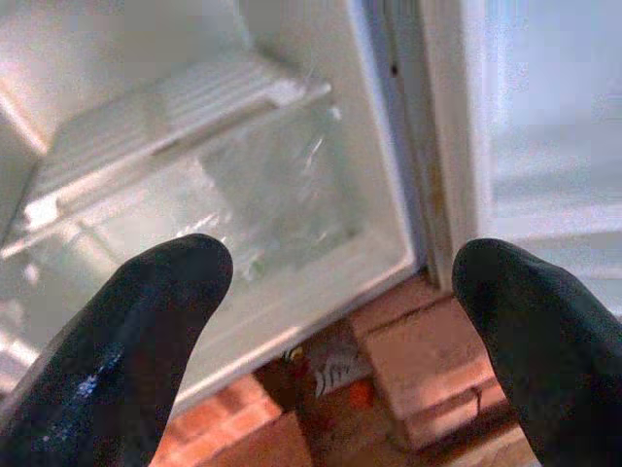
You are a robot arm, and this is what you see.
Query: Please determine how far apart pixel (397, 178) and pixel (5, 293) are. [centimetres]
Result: 41.6
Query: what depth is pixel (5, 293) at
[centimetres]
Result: 38.1
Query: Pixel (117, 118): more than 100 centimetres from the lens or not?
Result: no
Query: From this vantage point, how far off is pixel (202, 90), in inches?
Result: 18.3
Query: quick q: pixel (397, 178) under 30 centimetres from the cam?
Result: no
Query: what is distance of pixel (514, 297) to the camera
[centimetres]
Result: 7.8
